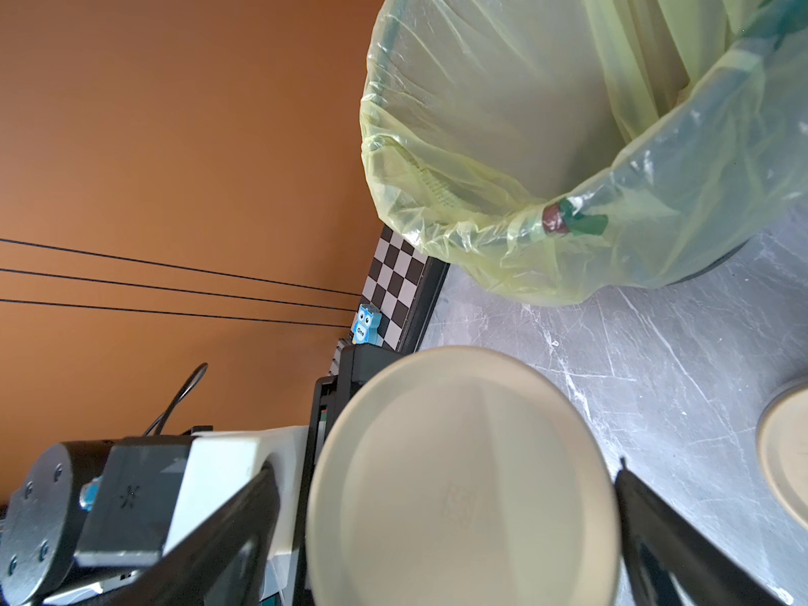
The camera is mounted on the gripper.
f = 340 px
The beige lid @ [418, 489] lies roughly 0.4 inches from the fingertips.
